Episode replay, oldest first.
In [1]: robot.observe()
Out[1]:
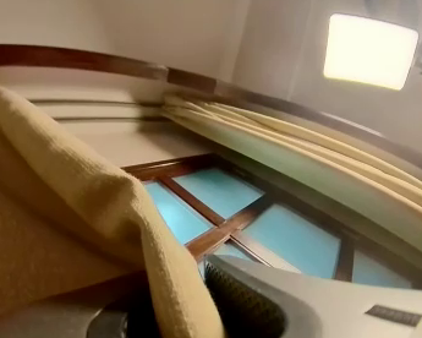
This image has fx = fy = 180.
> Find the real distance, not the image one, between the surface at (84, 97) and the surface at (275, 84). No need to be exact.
about 153 cm
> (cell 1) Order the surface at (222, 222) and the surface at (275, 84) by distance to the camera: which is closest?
the surface at (222, 222)
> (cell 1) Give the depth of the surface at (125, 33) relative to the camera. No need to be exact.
about 94 cm
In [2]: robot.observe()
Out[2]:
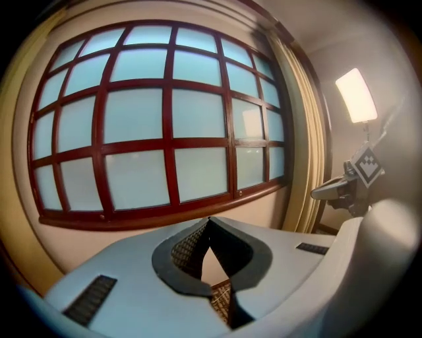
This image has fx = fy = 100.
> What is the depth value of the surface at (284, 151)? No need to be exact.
about 66 cm
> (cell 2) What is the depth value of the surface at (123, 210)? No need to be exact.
about 31 cm
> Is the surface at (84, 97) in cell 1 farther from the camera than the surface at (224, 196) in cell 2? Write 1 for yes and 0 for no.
1
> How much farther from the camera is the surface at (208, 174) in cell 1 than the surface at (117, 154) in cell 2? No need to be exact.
33 cm
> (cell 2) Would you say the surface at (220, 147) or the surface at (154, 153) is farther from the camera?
the surface at (220, 147)
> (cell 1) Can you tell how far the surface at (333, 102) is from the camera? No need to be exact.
about 124 cm
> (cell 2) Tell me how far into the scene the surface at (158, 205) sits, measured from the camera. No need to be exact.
about 37 cm
